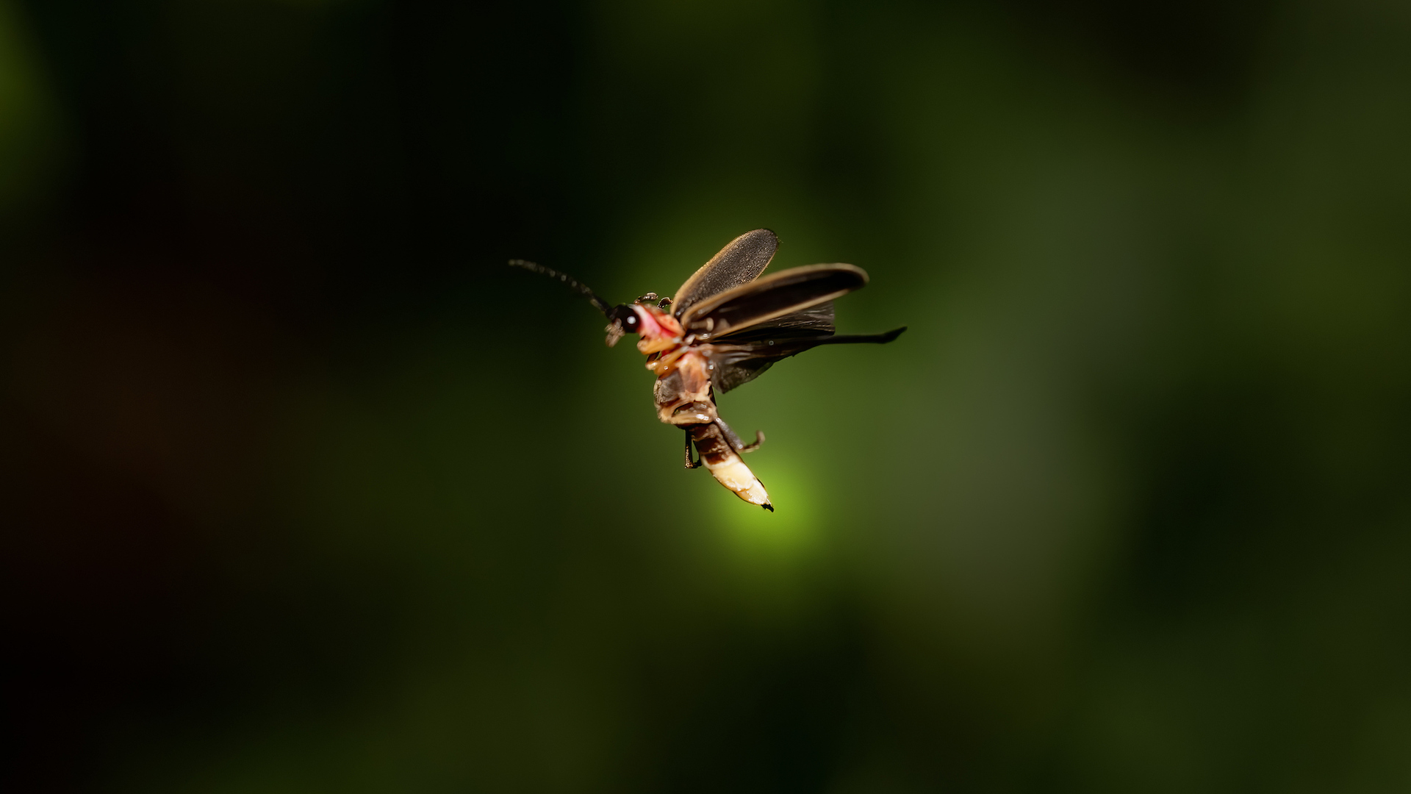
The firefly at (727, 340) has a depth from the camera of 2 in.
